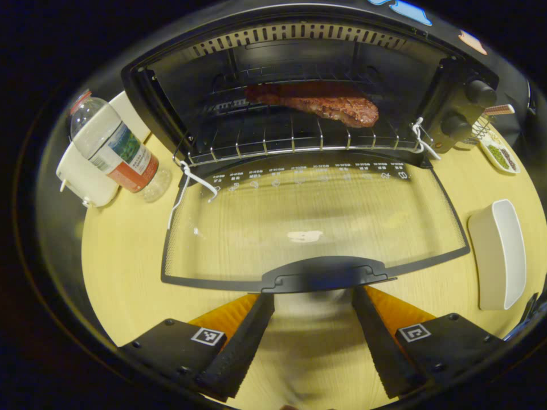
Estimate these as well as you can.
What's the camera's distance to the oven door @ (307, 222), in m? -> approx. 0.171 meters
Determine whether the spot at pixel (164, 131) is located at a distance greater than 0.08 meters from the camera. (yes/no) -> yes
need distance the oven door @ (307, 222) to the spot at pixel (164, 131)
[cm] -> approx. 18.3 centimeters
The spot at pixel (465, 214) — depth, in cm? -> approx. 13.3 centimeters
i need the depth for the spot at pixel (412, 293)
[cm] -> approx. 11.6 centimeters
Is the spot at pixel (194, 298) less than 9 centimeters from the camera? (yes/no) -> no
